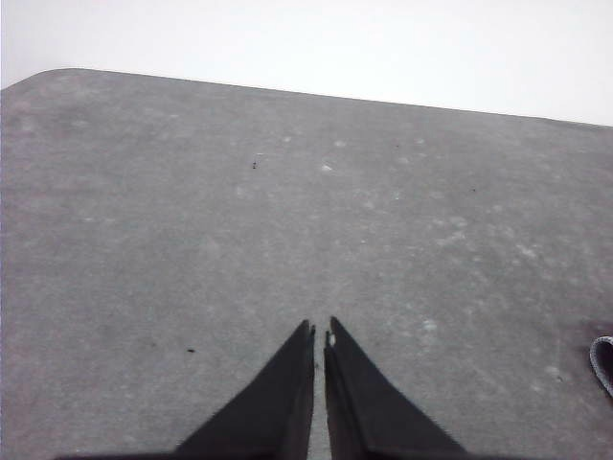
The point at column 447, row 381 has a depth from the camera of 10 inches.
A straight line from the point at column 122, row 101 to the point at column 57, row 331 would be 16 inches long.
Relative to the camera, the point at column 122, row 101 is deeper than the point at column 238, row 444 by 20 inches.
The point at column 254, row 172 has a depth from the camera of 18 inches.
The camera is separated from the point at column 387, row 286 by 13 inches.
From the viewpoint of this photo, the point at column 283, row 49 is 26 inches away.
